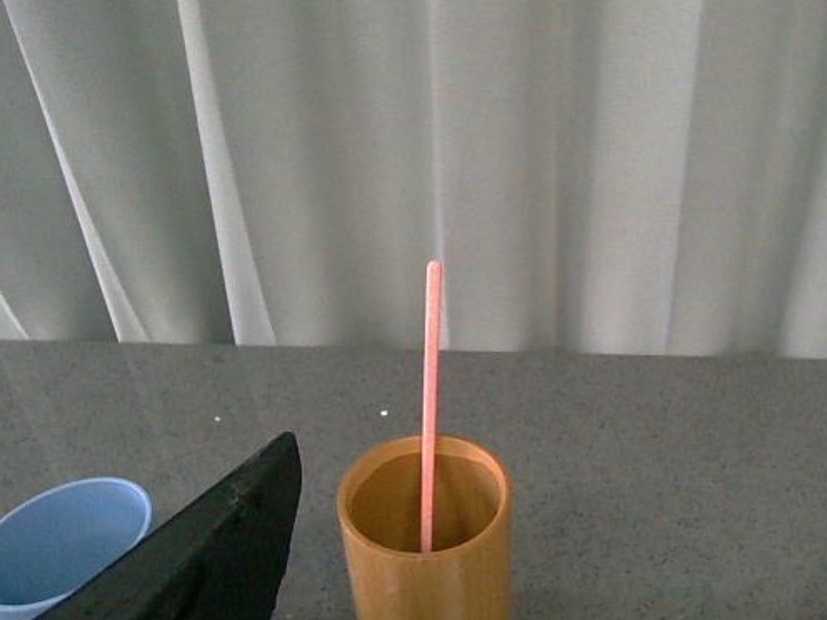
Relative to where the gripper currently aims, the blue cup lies 0.242 m left and 0.214 m down.
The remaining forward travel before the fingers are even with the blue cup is 0.169 m.
